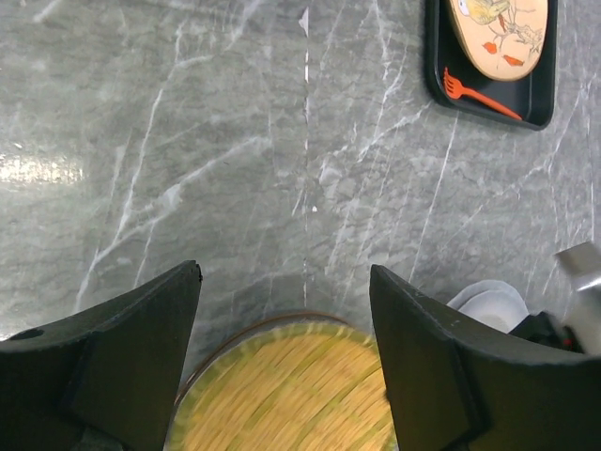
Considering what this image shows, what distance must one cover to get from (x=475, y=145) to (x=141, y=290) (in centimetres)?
43.8

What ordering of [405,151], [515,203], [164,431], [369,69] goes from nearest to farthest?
[164,431] → [369,69] → [405,151] → [515,203]

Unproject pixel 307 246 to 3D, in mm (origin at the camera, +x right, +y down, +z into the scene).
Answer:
(7, 16, 324)

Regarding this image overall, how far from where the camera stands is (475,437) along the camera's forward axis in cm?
6.5

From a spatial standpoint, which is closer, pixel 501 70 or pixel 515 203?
pixel 501 70

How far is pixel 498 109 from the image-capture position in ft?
1.485

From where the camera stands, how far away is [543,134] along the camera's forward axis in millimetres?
522

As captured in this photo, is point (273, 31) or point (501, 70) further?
point (501, 70)

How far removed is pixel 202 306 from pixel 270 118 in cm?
15.9

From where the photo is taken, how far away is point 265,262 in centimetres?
30.3

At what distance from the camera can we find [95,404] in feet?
0.243

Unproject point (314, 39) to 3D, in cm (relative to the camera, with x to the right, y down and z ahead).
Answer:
(1.3, -16.5, 32.1)

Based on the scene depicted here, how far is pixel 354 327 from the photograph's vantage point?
353mm

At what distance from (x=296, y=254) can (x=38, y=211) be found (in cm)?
18.7

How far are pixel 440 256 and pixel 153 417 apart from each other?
371mm

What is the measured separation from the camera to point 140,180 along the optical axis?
0.253 m

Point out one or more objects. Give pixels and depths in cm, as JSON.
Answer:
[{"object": "gold plate", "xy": [282, 395], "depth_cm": 27.6}]

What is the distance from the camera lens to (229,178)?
0.286 metres
